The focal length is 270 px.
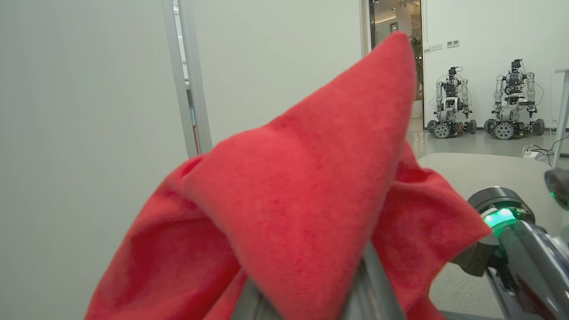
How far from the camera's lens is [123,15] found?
687 mm

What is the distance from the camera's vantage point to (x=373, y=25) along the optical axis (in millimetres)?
4501

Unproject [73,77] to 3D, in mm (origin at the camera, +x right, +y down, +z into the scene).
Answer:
(-493, -193, 634)

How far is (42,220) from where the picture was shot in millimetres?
619

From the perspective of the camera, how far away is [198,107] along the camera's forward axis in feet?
2.777

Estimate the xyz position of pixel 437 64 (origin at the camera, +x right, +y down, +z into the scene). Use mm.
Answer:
(2246, -1407, 3595)

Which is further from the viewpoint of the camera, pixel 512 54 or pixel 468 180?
pixel 512 54

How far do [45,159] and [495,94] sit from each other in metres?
4.159

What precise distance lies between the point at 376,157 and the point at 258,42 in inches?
39.45

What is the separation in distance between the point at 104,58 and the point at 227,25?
38.6 cm

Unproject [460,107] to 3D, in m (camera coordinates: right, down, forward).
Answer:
(2.379, -0.706, 3.310)

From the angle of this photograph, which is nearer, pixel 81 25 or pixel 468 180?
pixel 81 25

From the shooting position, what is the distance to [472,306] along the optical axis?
37.4 cm

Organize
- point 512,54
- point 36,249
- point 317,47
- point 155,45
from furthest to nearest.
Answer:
point 512,54 → point 317,47 → point 155,45 → point 36,249

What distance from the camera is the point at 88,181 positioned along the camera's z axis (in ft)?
2.208

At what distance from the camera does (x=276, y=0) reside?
0.995 metres

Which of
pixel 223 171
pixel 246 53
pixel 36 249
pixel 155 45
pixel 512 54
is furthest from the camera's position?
pixel 512 54

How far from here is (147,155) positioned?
0.761 metres

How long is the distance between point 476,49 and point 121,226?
4.180 meters

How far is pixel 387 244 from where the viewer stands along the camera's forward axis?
0.280 feet

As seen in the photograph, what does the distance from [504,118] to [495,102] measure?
0.915 ft

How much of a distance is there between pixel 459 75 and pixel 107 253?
415.9 cm

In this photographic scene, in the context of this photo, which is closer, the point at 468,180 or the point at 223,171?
the point at 223,171
